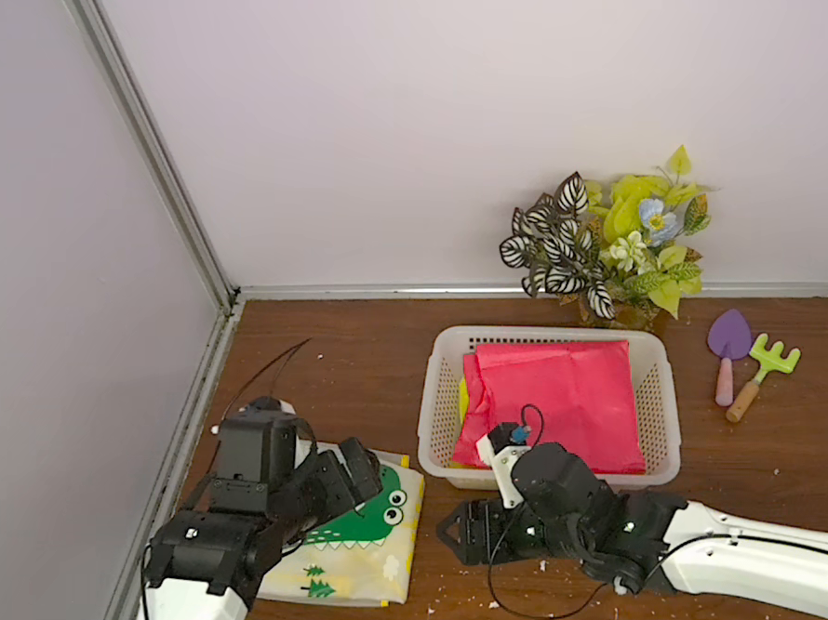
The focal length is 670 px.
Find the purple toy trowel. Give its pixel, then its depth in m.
(729, 336), 1.159 m
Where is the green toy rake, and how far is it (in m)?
(767, 357), 1.134 m
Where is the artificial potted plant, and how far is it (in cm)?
(622, 249), 96.0 cm
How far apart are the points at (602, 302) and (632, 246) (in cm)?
11.2
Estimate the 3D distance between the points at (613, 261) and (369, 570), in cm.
54.2
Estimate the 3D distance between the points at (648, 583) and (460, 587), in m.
0.374
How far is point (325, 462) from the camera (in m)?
0.684
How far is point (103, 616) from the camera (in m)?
0.919
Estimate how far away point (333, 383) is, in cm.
111.6
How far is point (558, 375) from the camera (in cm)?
98.4
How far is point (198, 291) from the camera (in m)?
1.215
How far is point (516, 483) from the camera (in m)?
0.621
